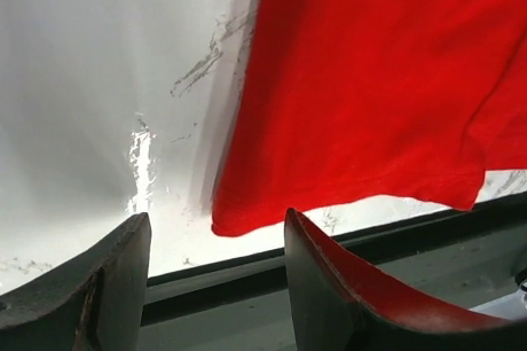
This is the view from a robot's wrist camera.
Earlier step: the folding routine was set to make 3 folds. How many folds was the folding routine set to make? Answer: 3 folds
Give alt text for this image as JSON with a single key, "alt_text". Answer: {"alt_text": "Red fabric on a scuffed white surface, with two dark gripper fingers near its corner"}
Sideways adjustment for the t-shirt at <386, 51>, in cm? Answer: Something like 5.6 cm to the right.
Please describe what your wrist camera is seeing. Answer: A piece of red fabric lies on a pale, shiny, scuffed surface, with one corner pointing down between two dark gripper fingers. A dark edge runs across below the fabric, and the fabric's colour is reflected on the right-hand finger.
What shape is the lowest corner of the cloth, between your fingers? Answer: A slightly rounded point
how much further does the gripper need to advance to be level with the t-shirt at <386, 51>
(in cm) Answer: Still 4.2 cm.
